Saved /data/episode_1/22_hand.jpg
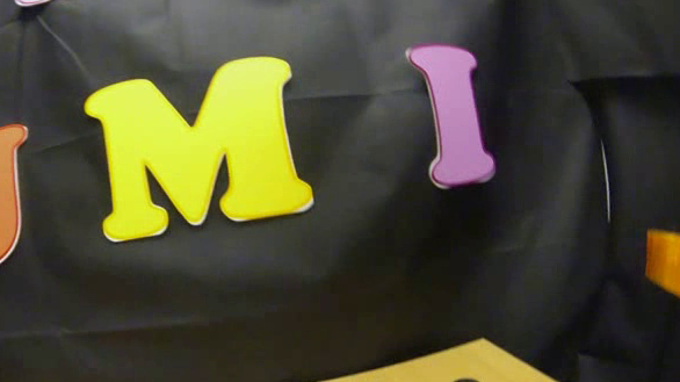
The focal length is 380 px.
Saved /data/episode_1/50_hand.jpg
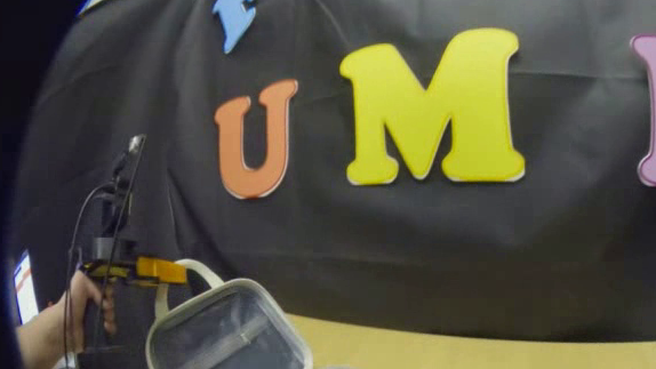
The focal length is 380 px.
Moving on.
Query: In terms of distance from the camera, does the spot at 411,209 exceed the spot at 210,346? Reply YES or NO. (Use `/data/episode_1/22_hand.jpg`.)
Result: YES
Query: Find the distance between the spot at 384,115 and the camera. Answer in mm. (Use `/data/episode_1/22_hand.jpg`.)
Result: Roughly 652 mm
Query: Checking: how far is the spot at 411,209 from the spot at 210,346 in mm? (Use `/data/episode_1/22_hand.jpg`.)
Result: Roughly 441 mm
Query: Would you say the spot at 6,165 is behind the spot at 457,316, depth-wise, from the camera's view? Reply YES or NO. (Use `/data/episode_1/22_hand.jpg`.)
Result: NO
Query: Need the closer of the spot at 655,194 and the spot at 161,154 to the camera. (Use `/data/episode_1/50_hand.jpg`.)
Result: The spot at 655,194
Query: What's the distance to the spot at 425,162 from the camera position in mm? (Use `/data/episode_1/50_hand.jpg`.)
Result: Roughly 677 mm
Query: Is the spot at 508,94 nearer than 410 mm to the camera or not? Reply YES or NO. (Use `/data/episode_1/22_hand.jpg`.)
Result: NO
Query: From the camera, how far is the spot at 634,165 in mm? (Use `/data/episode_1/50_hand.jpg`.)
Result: Roughly 456 mm
